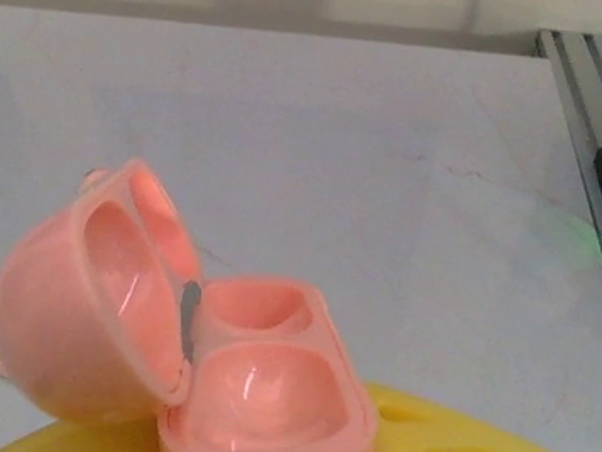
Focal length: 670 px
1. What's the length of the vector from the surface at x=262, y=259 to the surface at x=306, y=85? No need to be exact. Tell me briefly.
Just about 8 in.
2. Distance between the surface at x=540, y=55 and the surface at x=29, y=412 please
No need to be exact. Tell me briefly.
It's about 22 in.
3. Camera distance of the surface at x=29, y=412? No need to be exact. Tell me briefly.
It's 12 in away.
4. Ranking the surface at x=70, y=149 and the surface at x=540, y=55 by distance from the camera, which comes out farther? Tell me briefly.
The surface at x=540, y=55 is further.
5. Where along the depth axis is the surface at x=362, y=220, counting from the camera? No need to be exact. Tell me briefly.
It's 17 in away.
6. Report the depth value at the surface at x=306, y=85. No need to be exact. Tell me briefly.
Approximately 22 in.
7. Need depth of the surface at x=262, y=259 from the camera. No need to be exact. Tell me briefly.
16 in.
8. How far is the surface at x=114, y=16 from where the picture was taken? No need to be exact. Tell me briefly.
Depth: 25 in.
